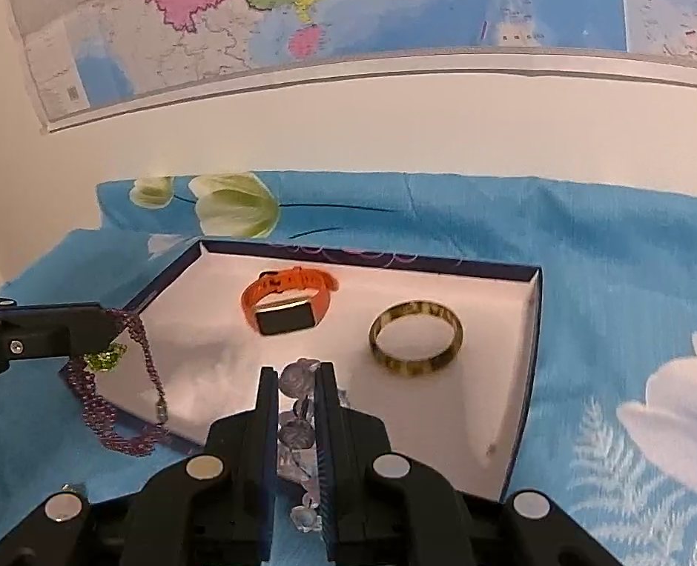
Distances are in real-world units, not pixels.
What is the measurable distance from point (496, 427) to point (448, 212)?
0.682ft

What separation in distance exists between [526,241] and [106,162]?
22.20 inches

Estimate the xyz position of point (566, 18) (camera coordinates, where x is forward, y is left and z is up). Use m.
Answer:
(0.273, -0.171, 0.195)

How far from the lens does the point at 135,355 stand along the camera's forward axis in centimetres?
32.6

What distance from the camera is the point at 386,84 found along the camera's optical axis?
14.49 inches

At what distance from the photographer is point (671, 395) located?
0.711 ft

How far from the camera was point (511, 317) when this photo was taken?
0.30m

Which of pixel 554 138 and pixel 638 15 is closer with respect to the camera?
pixel 638 15

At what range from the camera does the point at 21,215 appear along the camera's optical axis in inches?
31.95

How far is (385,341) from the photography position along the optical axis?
30.1 centimetres

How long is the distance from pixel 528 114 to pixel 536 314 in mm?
174

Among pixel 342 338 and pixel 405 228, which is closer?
pixel 342 338

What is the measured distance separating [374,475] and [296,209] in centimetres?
40.0

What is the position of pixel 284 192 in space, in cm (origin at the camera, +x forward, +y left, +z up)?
(45.7, 6.5, 9.3)

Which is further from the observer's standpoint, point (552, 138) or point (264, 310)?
point (552, 138)

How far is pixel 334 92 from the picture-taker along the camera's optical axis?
0.39m

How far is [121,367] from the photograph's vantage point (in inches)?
12.50

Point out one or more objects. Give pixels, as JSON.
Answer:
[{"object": "clear crystal bracelet", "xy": [302, 427]}]
